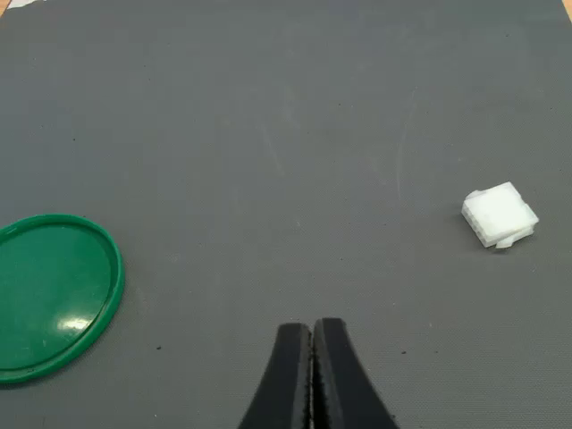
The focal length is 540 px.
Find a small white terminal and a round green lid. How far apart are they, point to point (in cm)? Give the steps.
Small white terminal: pixel (500, 214), depth ≈ 24.8 cm
Round green lid: pixel (49, 293), depth ≈ 25.8 cm
Offset across the image ≈ 21.2 cm
Depth offset = 25.8 - 24.8 = 1.0 cm
Distance = √(offset across the image² + depth offset²) = √(21.2² + 1.0²) = 21.2 cm
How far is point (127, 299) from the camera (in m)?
0.256
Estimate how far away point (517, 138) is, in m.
0.288
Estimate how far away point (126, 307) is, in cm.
25.4
